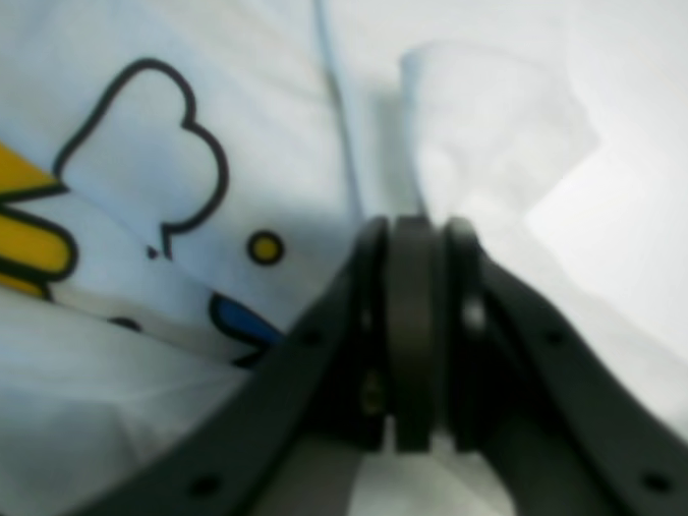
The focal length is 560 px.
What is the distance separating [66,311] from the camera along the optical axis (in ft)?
0.50

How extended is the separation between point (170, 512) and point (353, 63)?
0.10 metres

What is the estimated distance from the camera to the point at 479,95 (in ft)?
0.40

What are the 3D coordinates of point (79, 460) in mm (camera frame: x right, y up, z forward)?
(-63, -50, 145)

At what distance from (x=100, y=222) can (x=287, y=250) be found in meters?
0.05

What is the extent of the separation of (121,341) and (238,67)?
0.07 metres

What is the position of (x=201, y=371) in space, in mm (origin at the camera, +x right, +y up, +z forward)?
(-34, -29, 145)

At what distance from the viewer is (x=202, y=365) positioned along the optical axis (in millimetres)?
145

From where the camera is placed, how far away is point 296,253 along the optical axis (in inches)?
5.30

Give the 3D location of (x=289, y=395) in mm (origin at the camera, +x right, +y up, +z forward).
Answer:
(-7, -18, 76)

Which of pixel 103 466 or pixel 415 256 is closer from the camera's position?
pixel 415 256

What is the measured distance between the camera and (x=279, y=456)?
0.216 ft

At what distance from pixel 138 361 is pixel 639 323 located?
132 millimetres

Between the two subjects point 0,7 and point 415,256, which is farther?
point 0,7

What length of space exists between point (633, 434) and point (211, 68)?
0.12m

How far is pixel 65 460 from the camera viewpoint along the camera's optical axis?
5.74 inches

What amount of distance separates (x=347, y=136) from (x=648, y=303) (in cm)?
9.2

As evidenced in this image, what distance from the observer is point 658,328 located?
0.14m

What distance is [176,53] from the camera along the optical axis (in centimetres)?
13.6

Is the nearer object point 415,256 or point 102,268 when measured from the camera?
point 415,256

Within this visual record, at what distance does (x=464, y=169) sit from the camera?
12.2 cm
